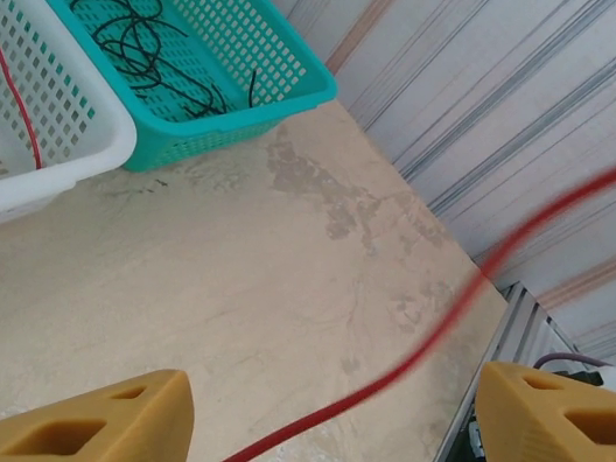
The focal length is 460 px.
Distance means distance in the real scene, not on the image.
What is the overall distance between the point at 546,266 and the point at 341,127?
38.4 centimetres

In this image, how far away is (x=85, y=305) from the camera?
34.5 cm

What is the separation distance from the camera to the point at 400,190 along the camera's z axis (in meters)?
0.674

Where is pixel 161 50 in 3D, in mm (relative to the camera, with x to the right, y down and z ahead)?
(-172, -213, 536)

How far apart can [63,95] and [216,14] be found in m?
0.289

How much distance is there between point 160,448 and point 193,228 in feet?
1.197

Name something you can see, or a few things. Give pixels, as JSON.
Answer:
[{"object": "red cable", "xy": [434, 340]}]

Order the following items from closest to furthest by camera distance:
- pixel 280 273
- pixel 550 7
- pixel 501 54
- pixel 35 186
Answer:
pixel 35 186 < pixel 280 273 < pixel 550 7 < pixel 501 54

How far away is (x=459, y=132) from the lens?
27.18 inches

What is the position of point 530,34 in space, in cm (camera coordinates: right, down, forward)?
(29.9, -26.4, 58.8)

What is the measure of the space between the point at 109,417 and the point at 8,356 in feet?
0.931

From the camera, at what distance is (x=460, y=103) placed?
67.3 centimetres

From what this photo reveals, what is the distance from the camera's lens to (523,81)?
0.614 m

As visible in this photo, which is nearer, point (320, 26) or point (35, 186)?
point (35, 186)

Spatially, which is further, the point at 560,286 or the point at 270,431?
the point at 560,286

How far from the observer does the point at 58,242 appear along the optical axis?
1.173ft

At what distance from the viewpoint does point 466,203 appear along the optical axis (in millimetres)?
726

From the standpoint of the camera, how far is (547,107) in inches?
23.97
